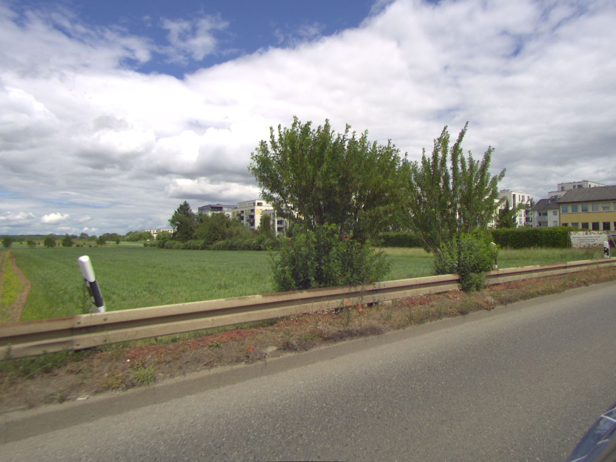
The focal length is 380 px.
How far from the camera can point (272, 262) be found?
18.5ft

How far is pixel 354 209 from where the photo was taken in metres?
6.82

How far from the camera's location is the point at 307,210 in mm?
5939

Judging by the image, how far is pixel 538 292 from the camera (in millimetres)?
8163

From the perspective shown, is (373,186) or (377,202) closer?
(373,186)

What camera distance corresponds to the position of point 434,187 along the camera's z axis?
7.94 m

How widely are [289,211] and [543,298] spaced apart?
578 cm

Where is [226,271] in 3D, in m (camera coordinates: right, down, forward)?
(-5.52, 2.64, 25.99)

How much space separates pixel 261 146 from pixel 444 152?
3.90 m

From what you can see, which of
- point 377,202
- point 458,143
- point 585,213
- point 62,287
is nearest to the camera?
point 377,202

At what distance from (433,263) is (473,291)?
36.1 inches

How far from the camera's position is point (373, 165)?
575 cm

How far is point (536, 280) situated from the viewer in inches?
358

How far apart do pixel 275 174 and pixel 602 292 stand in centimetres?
880

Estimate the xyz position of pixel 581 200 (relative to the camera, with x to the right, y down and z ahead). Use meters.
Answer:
(49.33, -5.30, 69.07)

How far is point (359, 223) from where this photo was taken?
604cm

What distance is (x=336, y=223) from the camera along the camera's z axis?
6.70 m

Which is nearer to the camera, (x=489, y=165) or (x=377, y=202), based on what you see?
(x=377, y=202)

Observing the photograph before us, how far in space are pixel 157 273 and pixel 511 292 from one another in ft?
78.1

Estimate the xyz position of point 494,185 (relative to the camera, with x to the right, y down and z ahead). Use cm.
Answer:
(419, -99, 858)

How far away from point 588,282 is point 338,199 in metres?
7.58

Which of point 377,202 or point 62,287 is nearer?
point 377,202

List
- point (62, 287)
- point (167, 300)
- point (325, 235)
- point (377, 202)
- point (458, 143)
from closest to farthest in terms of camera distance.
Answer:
1. point (325, 235)
2. point (377, 202)
3. point (458, 143)
4. point (167, 300)
5. point (62, 287)
